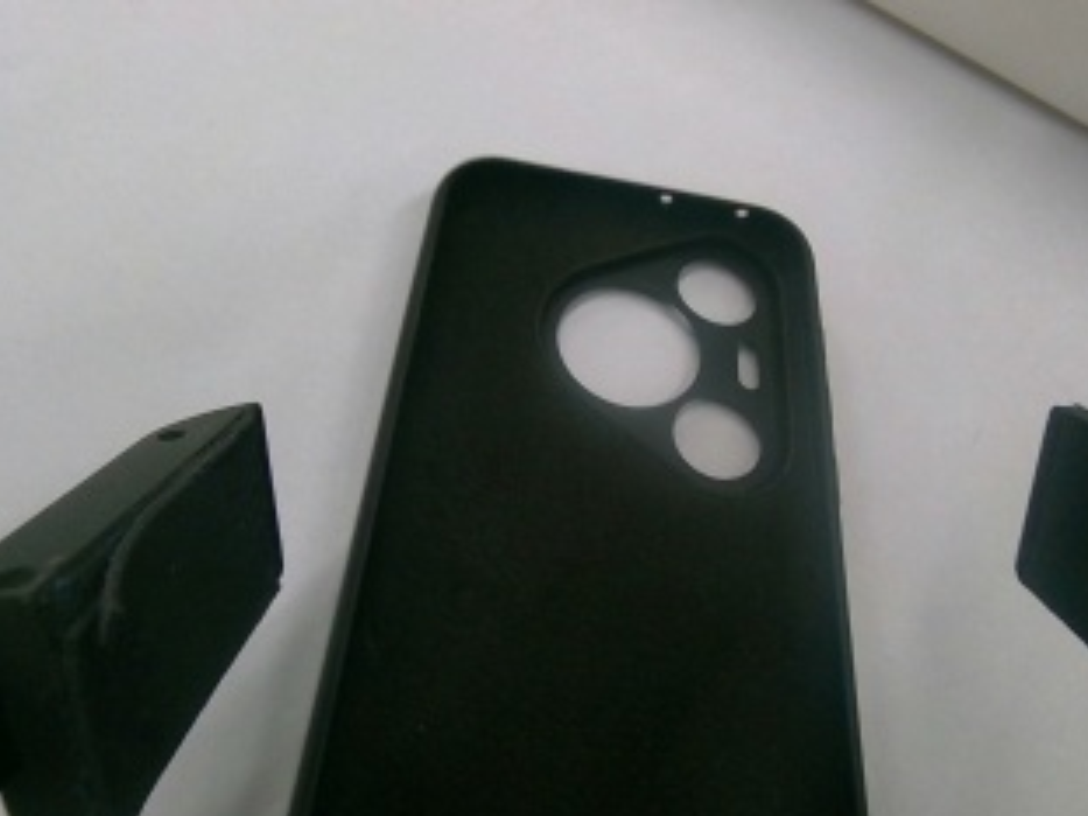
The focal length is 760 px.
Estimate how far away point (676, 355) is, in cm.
15.4
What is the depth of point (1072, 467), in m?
0.08
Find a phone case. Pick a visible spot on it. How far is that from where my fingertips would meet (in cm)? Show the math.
Where the fingertips would meet: at (634, 434), depth ~ 11.2 cm
Phone case: at (589, 681), depth ~ 11.7 cm
Ahead = object depth - fingertip depth = 11.7 - 11.2 = 0.5 cm
Right of the fingertips ~ -0.6 cm
Down from the fingertips ~ 3.8 cm
Distance = sqrt(ahead**2 + right**2 + down**2) = sqrt(0.5**2 + (-0.6)**2 + 3.8**2) = 3.9 cm
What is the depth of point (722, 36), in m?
0.21
